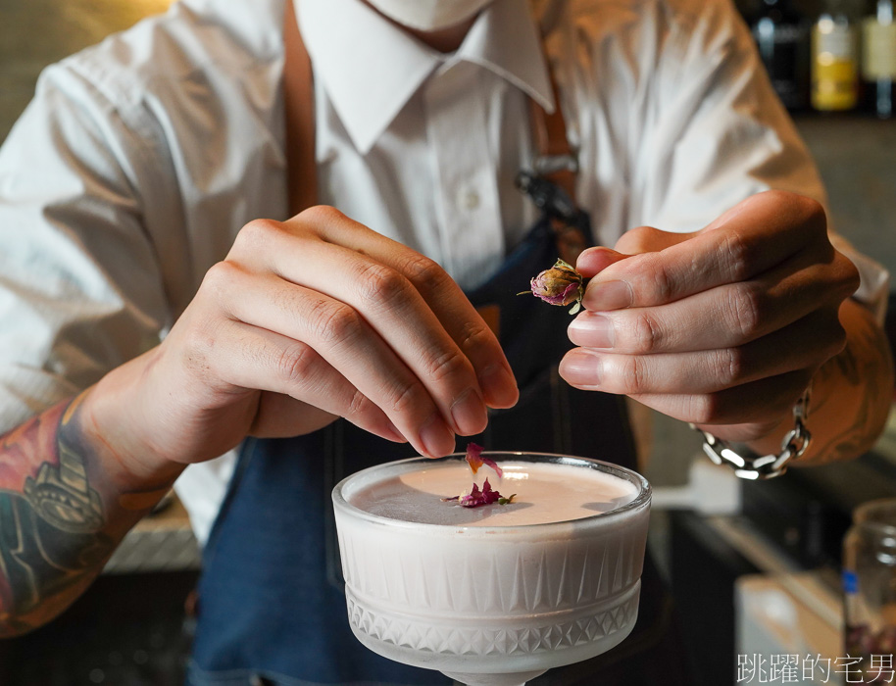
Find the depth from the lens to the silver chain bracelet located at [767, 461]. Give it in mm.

509mm

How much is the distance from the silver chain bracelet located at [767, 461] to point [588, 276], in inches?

4.8in

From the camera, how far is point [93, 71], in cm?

67.4cm

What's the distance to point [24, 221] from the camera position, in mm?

627mm

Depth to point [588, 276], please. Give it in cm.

44.0cm

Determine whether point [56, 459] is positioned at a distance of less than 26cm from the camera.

no

